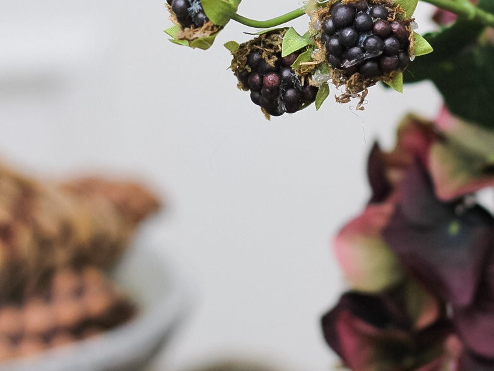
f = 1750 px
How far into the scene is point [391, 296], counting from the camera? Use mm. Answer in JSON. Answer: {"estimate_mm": 348}
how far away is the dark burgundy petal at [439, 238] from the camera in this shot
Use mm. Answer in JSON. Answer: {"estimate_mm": 337}
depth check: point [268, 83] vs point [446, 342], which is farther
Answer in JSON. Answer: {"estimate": "point [446, 342]"}
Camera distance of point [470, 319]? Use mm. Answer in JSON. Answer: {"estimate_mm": 332}
